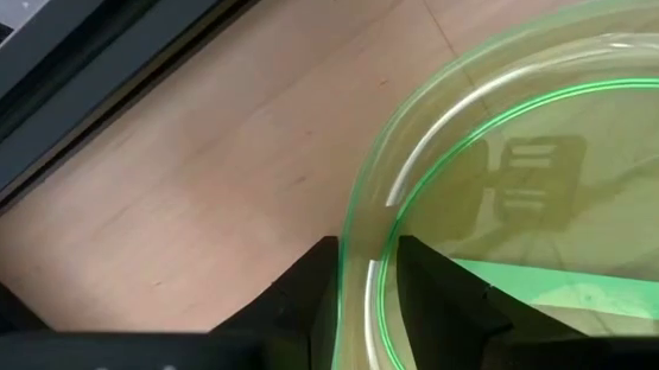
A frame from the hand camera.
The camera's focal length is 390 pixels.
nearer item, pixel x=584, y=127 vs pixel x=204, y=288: pixel x=584, y=127
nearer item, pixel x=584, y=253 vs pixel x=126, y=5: pixel x=126, y=5
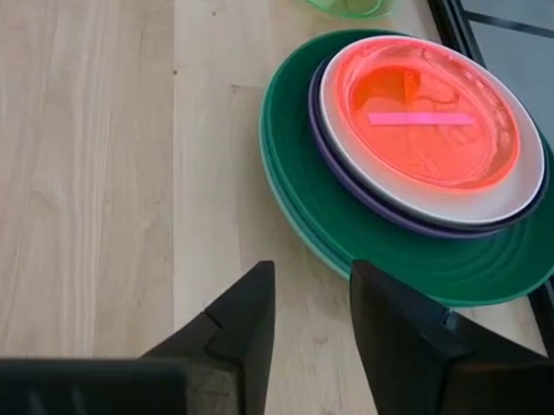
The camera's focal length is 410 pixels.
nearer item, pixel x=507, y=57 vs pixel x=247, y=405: pixel x=247, y=405
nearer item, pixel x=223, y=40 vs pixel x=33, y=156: pixel x=33, y=156
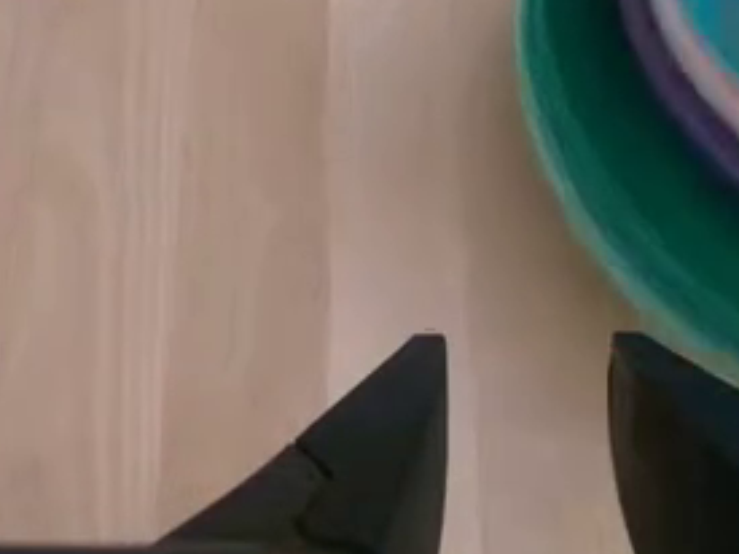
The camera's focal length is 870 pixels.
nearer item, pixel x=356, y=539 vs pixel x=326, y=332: pixel x=356, y=539
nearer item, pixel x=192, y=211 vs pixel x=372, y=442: pixel x=372, y=442
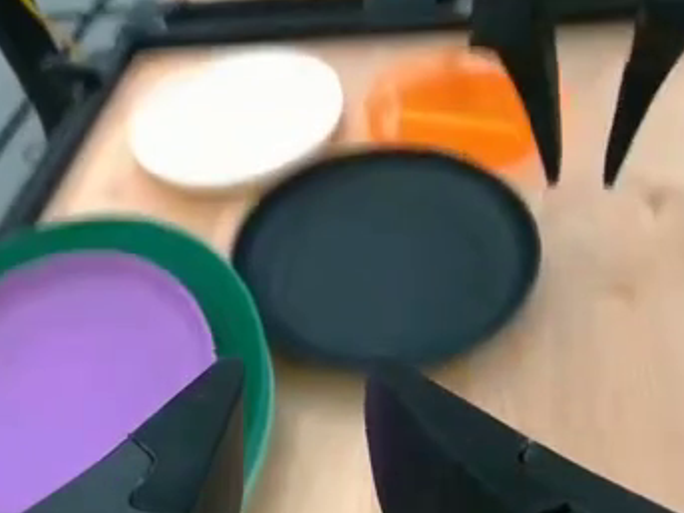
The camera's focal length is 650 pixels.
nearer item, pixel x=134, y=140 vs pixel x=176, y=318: pixel x=176, y=318
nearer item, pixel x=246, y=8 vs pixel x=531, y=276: pixel x=531, y=276
